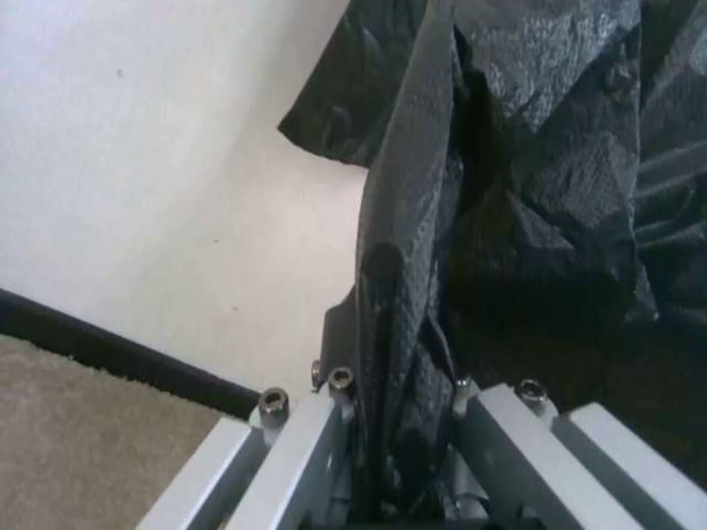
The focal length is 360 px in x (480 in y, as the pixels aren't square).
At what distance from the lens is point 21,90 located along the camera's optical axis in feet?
1.088

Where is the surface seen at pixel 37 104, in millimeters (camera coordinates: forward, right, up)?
(339, -305, 118)

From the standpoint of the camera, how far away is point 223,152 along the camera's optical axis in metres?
0.385

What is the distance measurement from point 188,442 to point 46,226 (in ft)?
0.913

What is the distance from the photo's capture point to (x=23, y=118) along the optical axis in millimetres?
344

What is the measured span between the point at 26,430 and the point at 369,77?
1.601 ft

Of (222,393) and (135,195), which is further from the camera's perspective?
(222,393)

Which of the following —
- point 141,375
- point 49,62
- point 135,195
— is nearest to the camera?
point 49,62

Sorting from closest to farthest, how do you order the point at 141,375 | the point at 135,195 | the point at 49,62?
the point at 49,62
the point at 135,195
the point at 141,375

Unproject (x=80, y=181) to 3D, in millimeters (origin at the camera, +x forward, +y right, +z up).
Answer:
(382, -297, 70)

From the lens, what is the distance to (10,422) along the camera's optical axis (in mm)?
406

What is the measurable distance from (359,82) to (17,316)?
1.582 feet

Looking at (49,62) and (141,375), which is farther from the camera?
(141,375)

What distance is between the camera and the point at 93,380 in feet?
1.578

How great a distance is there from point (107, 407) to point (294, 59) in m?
0.422

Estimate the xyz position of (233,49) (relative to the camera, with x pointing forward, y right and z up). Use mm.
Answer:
(334, -114, 153)

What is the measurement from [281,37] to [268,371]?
0.385 metres

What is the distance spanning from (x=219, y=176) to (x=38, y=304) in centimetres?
28.0

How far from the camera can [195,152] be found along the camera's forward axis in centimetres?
38.1

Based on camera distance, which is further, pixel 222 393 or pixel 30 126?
pixel 222 393

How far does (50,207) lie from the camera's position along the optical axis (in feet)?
1.289

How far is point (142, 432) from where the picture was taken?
48.9 centimetres

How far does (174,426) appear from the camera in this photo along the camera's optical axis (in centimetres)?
52.0
